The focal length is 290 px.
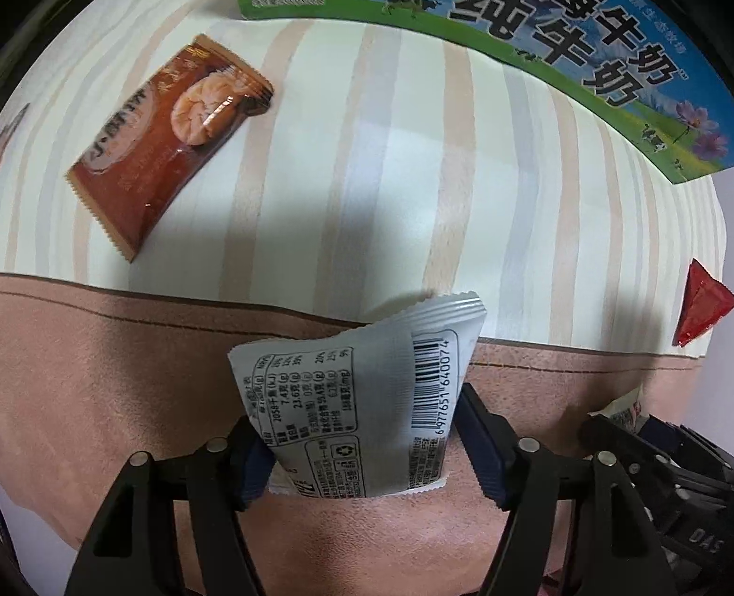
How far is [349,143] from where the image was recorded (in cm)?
9.6

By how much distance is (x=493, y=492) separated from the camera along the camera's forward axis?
6.1cm

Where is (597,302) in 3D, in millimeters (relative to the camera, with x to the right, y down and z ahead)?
(119, 1, 114)

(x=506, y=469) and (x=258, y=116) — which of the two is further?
(x=258, y=116)

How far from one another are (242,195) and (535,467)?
0.409 feet

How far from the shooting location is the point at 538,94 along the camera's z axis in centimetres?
10.7

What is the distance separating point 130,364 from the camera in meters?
0.087

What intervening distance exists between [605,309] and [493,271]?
7.9cm

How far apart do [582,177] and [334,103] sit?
12.9cm

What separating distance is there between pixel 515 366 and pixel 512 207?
6.7 centimetres

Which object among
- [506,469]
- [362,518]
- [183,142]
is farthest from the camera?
[362,518]

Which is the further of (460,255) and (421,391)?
(460,255)

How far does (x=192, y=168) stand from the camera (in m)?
0.085

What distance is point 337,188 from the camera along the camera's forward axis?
9.7cm

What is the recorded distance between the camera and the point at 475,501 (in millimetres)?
112

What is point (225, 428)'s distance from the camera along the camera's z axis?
0.094m

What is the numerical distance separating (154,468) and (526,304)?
14.8cm

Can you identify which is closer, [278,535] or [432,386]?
[432,386]

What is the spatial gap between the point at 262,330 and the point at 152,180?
2.91 inches

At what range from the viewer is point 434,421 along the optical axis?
0.081 m

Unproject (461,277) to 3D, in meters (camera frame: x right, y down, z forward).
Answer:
(0.035, -0.008, 0.104)

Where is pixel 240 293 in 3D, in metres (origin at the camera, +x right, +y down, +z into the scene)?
(-0.044, -0.002, 0.094)

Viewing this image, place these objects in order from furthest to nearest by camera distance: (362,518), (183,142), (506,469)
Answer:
(362,518) > (183,142) > (506,469)
